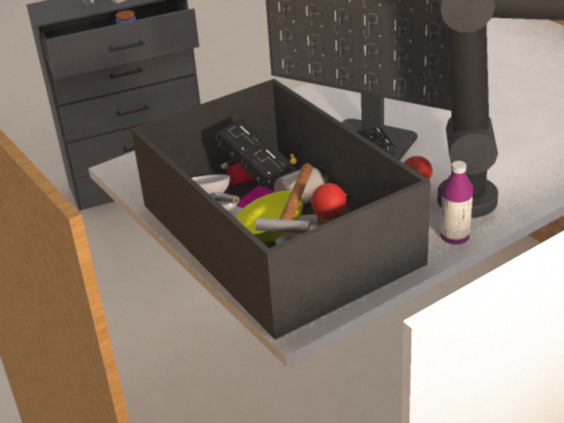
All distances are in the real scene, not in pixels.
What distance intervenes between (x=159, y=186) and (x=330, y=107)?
2.301 feet

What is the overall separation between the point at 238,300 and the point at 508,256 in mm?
1735

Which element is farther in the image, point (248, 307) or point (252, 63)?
point (252, 63)

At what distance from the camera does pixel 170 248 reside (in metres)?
2.127

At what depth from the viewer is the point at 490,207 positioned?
2.136 meters

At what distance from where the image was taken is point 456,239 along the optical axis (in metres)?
2.054

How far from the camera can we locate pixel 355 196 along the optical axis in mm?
2147

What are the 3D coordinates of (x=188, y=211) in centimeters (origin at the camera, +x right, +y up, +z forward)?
(-20.6, -0.1, 200.8)

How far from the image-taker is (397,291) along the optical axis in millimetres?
1944

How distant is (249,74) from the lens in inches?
187.53

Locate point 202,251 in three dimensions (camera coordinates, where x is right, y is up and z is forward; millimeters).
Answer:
(-177, -89, 2024)

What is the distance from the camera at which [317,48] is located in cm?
236.3

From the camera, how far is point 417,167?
2.219 m

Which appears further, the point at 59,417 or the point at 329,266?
the point at 59,417

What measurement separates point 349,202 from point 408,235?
0.941 feet

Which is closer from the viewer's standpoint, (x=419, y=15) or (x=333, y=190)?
(x=333, y=190)

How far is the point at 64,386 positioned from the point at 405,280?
75.2 cm

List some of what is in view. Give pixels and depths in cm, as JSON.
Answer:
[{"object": "hammer", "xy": [289, 209], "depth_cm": 192.7}, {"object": "box", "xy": [252, 152], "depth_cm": 216.3}]
